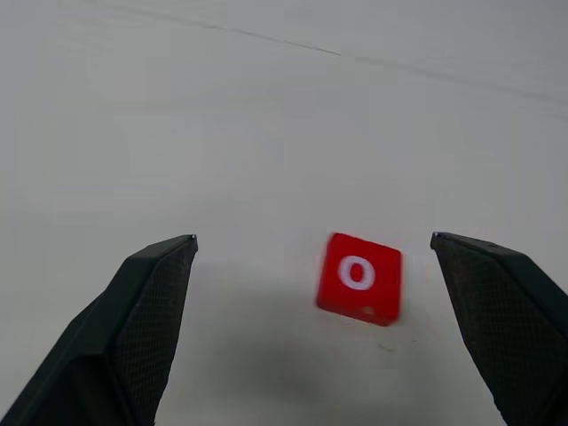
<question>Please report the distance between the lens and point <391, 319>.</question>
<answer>Along the camera's viewing axis, point <391, 319> is 12.0 centimetres out.</answer>
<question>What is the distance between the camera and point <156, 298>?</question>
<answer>In this image, the depth of point <156, 298> is roughly 7.3 centimetres.</answer>
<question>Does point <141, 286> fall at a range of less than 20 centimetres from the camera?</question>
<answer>yes</answer>
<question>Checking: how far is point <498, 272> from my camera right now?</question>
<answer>The camera is separated from point <498, 272> by 7.3 centimetres.</answer>
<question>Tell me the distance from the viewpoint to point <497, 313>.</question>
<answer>The distance from the camera to point <497, 313> is 7.3 centimetres.</answer>
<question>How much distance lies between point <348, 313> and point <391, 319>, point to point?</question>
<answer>Going straight from point <348, 313> to point <391, 319> covers 1.5 centimetres.</answer>
